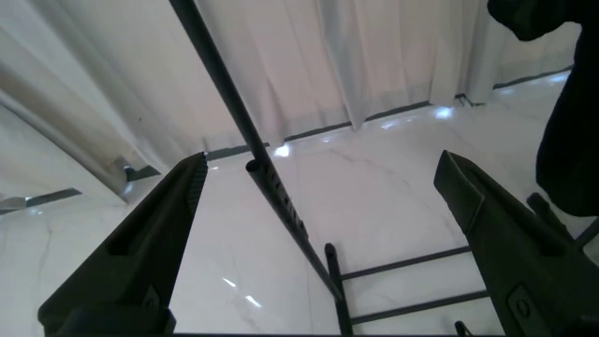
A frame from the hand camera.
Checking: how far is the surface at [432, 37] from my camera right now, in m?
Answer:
approximately 1.230 m
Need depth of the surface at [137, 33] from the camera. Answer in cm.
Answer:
approximately 106.6 cm
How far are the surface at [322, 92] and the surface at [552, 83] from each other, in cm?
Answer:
approximately 101.1 cm
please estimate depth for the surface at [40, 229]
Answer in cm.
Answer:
approximately 162.5 cm
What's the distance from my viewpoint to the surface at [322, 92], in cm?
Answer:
approximately 138.4 cm
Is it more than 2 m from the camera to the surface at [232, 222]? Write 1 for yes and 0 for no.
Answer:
0
